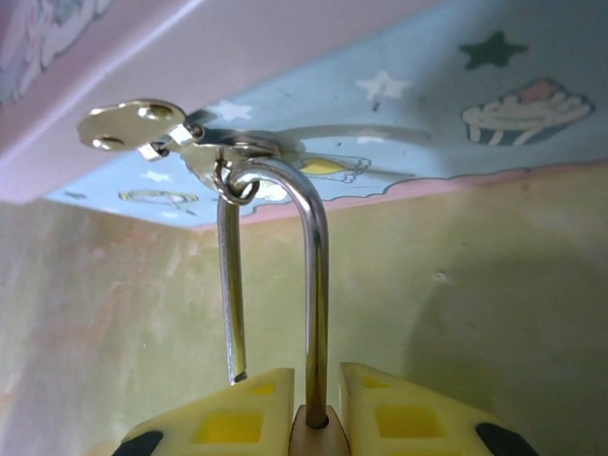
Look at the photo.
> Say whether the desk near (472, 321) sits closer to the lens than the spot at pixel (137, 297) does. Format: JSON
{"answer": true}
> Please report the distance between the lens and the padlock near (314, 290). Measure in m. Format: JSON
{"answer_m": 0.075}
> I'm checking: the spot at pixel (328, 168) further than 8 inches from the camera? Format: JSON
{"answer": false}
